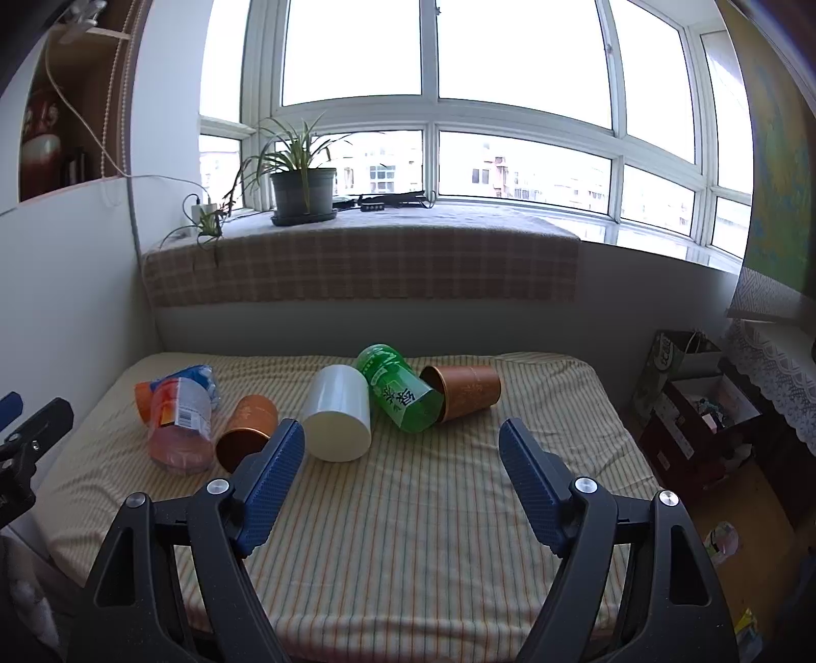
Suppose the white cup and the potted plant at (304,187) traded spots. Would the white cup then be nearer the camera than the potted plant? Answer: no
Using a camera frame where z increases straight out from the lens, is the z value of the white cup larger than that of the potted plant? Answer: no
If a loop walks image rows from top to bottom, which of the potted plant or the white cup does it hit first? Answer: the potted plant
